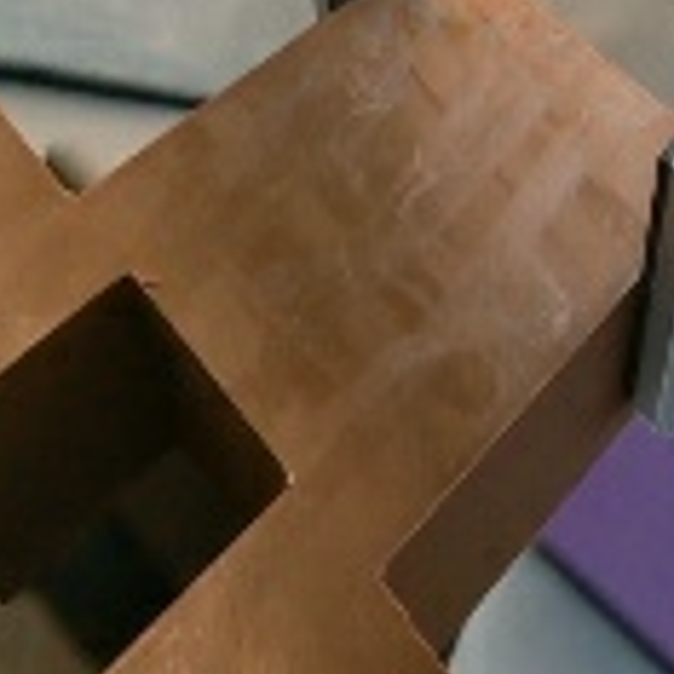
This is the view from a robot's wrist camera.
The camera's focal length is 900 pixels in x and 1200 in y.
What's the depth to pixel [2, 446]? 0.123 meters from the camera.
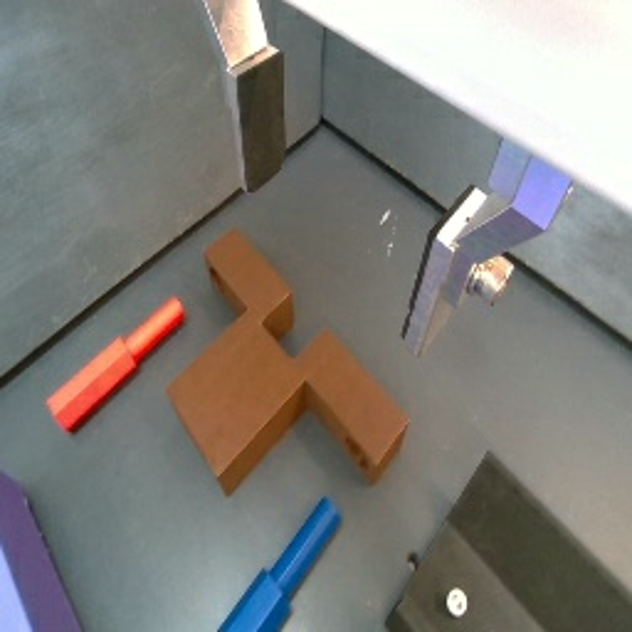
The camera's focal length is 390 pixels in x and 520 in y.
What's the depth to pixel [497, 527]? 0.213 meters from the camera.
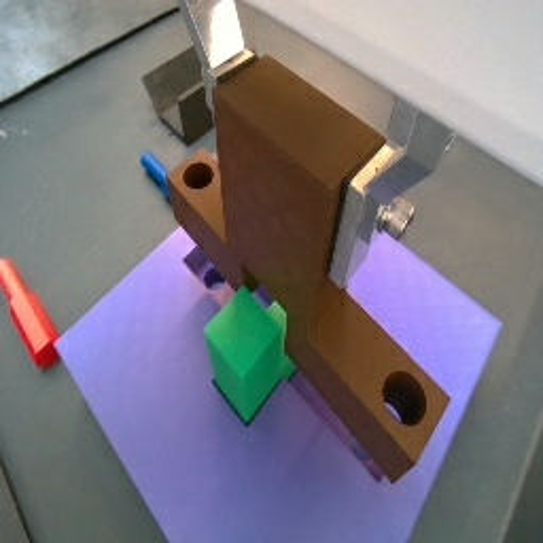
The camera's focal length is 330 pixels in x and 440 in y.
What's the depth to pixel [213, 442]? 0.205 meters from the camera.
